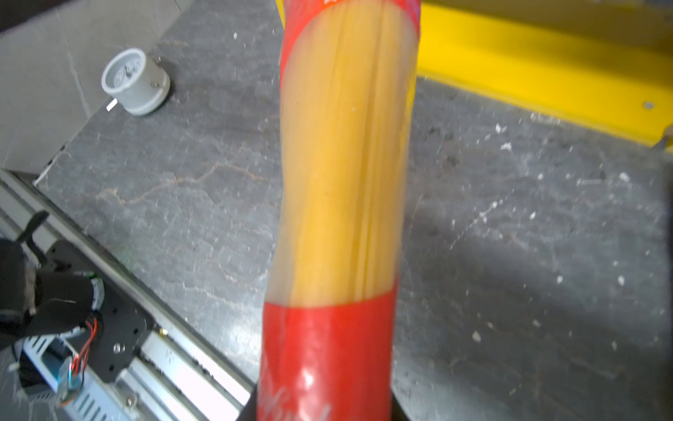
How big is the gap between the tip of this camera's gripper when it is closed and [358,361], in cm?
4.0

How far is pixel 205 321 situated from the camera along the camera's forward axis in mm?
271

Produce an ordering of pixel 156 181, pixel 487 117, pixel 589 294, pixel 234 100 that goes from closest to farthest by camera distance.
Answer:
pixel 589 294 < pixel 487 117 < pixel 156 181 < pixel 234 100

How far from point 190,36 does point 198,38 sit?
20 millimetres

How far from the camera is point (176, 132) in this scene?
36.7cm

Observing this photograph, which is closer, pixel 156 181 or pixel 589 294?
pixel 589 294

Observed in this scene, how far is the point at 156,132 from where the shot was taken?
1.230 ft

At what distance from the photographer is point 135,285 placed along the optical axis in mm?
298

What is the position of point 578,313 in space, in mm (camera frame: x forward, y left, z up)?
(217, -237, -88)

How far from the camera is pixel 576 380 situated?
203mm

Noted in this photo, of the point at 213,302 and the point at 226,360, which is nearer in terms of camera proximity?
the point at 226,360

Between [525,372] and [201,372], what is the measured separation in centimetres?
31.8

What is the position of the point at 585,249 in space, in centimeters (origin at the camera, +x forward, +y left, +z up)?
(23.2, -26.1, -3.6)

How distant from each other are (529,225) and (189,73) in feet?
1.735

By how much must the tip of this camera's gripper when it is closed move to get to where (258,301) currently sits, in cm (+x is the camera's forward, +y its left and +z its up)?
(17.3, 7.1, -4.6)

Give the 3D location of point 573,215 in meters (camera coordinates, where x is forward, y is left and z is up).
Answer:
(0.244, -0.261, -0.005)

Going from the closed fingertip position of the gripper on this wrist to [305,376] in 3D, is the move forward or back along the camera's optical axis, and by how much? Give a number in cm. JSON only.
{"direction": "back", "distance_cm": 3.8}

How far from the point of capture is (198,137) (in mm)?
357

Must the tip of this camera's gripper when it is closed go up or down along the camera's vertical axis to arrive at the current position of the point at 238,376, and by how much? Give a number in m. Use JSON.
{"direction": "down", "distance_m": 0.113}

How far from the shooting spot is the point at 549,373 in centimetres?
20.7

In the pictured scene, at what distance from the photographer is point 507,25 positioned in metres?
0.316

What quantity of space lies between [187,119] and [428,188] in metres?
0.368

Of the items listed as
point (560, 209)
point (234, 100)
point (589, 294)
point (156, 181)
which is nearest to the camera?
point (589, 294)

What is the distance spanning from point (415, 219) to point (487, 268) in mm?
82

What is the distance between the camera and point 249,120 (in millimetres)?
351

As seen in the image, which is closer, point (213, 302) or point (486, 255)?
point (486, 255)

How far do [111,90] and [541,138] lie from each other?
580 mm
